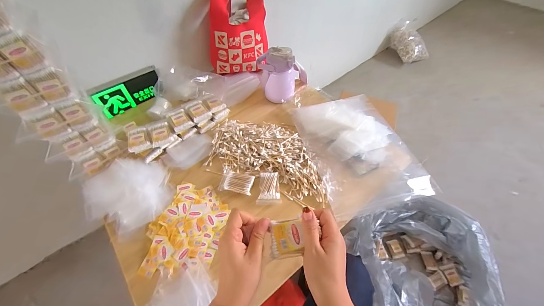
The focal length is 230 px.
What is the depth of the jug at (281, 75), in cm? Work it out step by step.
Opposite edges: (263, 53), (291, 96)
Physical size: about 17.6 cm
Apparent size = sqrt((291 - 263)^2 + (96 - 53)^2) = 51 px
Depth = focal length * physical size / apparent size = 230 * 17.6 / 51 = 79.4 cm
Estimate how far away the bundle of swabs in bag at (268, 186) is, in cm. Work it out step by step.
Opposite edges: (268, 171), (268, 204)
Physical size: about 8.8 cm
Apparent size = 204 - 171 = 33 px
Depth = focal length * physical size / apparent size = 230 * 8.8 / 33 = 61.3 cm
